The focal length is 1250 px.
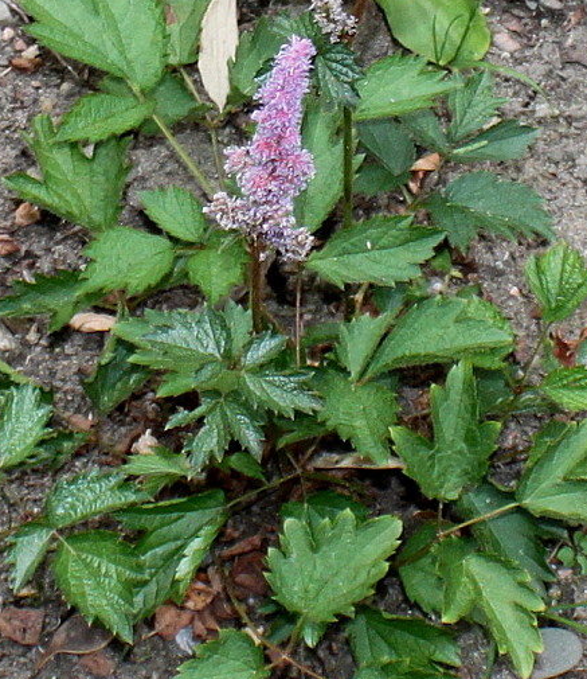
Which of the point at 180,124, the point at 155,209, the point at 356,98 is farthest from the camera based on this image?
the point at 180,124

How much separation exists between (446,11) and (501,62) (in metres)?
0.16

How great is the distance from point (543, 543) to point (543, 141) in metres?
0.81

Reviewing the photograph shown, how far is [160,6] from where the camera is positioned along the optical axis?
2.23 m

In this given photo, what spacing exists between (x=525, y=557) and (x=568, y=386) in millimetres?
293

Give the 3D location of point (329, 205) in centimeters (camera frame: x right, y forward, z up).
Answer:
(6, 214, 23)

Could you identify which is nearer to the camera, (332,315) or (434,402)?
(434,402)

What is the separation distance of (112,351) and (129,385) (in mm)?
77

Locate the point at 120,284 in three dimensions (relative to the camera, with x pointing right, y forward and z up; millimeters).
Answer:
(-287, 2066, 92)

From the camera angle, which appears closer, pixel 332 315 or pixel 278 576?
pixel 278 576

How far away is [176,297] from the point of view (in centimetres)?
240

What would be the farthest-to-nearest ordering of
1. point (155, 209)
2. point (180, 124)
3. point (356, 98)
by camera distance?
point (180, 124)
point (155, 209)
point (356, 98)

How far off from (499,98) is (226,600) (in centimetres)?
102

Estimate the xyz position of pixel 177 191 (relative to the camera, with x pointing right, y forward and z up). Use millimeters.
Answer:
(-197, 2117, 252)

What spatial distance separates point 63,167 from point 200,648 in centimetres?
85

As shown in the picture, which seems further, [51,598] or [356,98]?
[51,598]

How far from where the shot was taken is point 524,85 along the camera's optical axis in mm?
2531

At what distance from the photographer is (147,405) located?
7.70 ft

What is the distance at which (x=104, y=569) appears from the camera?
1.98 metres

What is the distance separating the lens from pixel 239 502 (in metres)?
2.18

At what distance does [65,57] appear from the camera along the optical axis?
97.3 inches

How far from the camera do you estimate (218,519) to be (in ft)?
6.92

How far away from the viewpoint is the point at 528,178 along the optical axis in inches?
97.5
